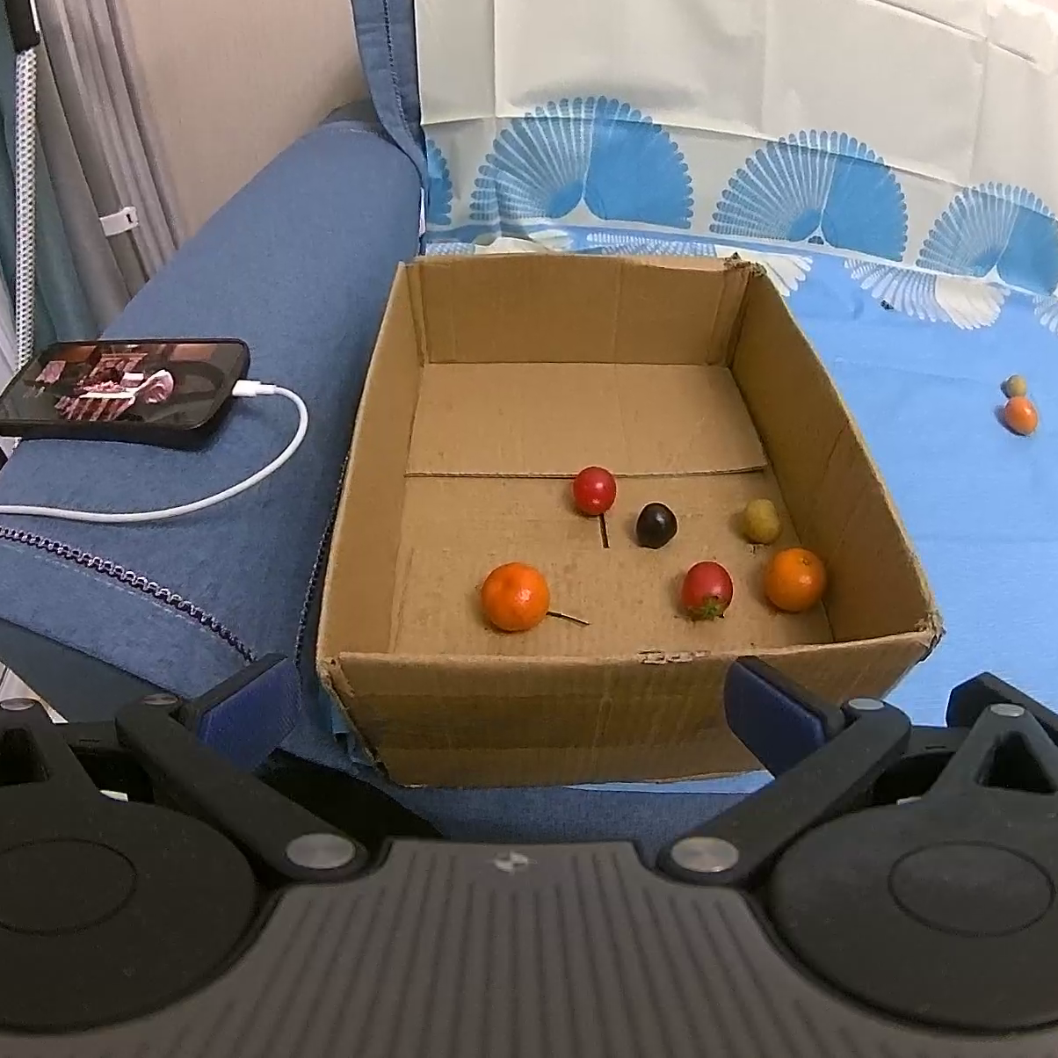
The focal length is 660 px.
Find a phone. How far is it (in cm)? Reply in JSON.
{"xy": [122, 391], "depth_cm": 30.6}
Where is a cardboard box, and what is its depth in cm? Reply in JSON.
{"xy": [605, 707], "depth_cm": 27.4}
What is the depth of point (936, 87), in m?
0.567
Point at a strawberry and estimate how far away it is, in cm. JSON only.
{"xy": [706, 589], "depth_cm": 36.3}
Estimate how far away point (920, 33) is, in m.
0.529
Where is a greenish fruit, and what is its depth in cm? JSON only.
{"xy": [759, 521], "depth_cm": 40.3}
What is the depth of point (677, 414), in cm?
50.0
